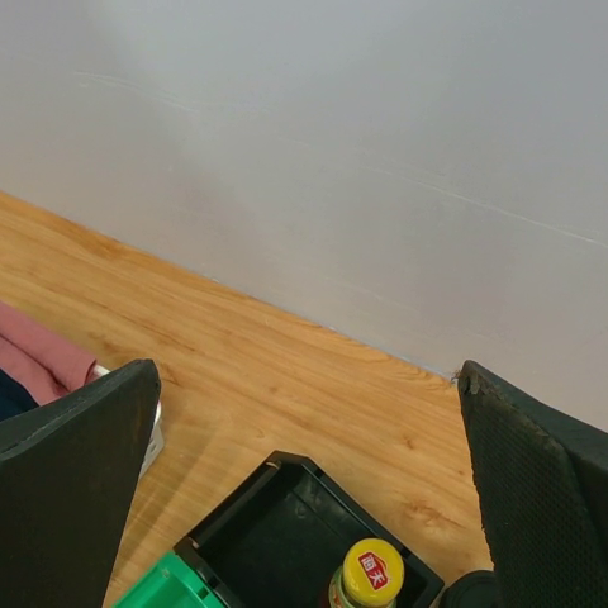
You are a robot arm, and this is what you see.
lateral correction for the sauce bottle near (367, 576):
Right
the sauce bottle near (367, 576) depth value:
291 millimetres
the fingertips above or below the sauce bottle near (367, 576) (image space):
Above
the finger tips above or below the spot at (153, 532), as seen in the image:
Above
